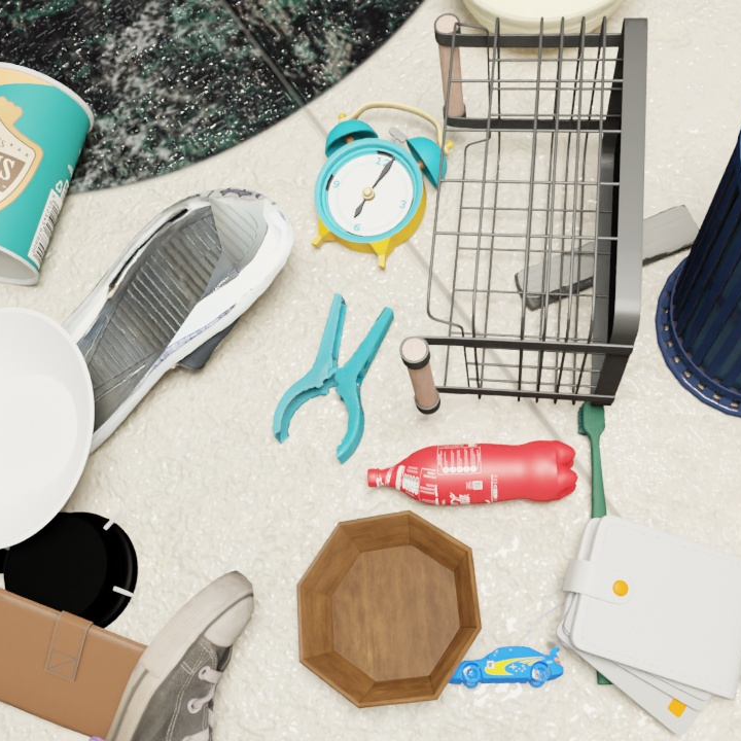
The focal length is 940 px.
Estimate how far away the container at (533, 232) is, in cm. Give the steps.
Opposite edges: (550, 32), (535, 398)
Physical size across the line of sight ≈ 23.9 cm
Size in the image = sqrt((550 - 535)^2 + (398 - 32)^2) = 366 px
Depth = focal length * physical size / size in the image = 940 * 23.9 / 366 = 61.4 cm
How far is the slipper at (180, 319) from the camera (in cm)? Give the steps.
Opposite edges: (283, 215), (91, 450)
Physical size across the line of sight ≈ 23.0 cm
Size in the image = sqrt((283 - 91)^2 + (450 - 215)^2) = 303 px
Depth = focal length * physical size / size in the image = 940 * 23.0 / 303 = 71.4 cm
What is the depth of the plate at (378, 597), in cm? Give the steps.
Opposite edges: (388, 514), (388, 705)
Physical size across the line of sight ≈ 12.7 cm
Size in the image = 705 - 514 = 191 px
Depth = focal length * physical size / size in the image = 940 * 12.7 / 191 = 62.5 cm
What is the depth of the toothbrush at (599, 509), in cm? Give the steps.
Opposite edges: (591, 402), (597, 682)
Physical size across the line of sight ≈ 18.8 cm
Size in the image = sqrt((597 - 591)^2 + (682 - 402)^2) = 280 px
Depth = focal length * physical size / size in the image = 940 * 18.8 / 280 = 63.1 cm
